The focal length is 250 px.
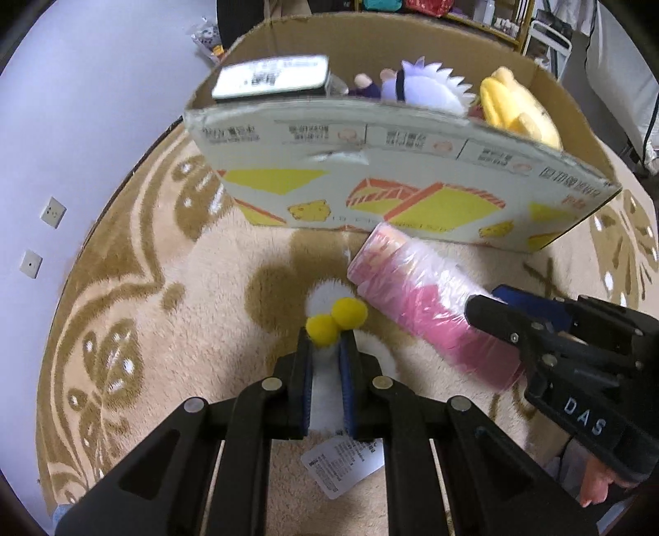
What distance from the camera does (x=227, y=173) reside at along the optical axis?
0.122 m

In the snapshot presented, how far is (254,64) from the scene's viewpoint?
73 millimetres

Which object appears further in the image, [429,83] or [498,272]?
[498,272]

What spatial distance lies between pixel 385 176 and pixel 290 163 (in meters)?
0.045

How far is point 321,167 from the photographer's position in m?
0.112

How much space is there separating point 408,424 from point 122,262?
268mm

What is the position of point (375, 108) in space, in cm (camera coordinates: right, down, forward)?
(1.7, -5.6, 7.4)

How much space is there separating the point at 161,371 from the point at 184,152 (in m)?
0.232

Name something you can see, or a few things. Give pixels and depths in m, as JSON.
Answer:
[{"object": "beige patterned rug", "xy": [144, 330], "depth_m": 0.155}]

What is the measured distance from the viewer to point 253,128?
0.088 meters

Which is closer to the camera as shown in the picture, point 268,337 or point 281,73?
point 281,73

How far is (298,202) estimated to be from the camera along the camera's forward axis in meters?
0.146

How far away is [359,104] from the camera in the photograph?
7.4 cm

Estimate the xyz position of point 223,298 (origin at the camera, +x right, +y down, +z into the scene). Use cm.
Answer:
(-7.0, 2.0, 16.3)

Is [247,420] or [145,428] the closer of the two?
[247,420]

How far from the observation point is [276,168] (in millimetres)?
116

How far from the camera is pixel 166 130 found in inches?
32.25

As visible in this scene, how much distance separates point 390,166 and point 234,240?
0.410 ft
